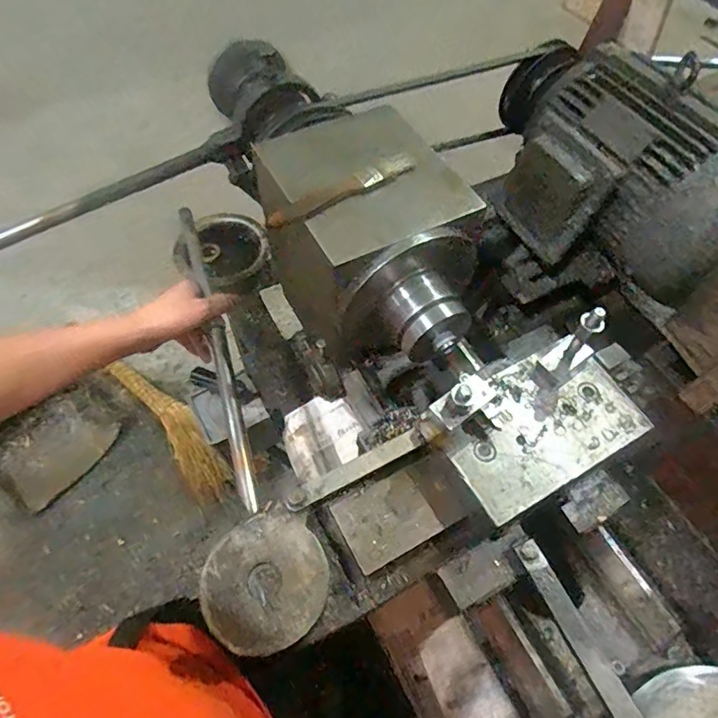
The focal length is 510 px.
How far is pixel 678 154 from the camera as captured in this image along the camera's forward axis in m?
0.540

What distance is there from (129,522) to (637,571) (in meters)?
1.225

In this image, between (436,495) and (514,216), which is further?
(514,216)

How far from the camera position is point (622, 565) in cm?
46.8

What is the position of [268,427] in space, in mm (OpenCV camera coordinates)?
(-151, 114, 857)

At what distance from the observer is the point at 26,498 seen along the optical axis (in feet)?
4.380

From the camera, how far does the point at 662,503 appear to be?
1.971 feet

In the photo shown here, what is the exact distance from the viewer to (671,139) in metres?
0.545

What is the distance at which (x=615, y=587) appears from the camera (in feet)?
1.536

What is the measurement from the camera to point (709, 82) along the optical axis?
3.608ft

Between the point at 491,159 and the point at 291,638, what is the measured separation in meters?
0.716

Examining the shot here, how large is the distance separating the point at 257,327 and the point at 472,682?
51.3 cm

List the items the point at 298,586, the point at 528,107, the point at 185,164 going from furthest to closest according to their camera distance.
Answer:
the point at 528,107
the point at 185,164
the point at 298,586

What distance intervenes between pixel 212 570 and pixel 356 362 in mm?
245

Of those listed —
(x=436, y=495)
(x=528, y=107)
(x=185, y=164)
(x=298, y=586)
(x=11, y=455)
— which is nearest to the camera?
(x=298, y=586)

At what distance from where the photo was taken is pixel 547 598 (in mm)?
425

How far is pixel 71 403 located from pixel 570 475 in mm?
1429

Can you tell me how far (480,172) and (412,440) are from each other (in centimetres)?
53.8

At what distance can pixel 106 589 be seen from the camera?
1.246 meters

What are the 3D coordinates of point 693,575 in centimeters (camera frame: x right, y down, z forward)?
(38.3, 24.8, 58.3)

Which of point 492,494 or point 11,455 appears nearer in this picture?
point 492,494

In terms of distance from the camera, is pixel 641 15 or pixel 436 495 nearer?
pixel 436 495

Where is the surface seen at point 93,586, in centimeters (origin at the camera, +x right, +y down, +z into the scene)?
(-63.9, 54.7, 124.7)
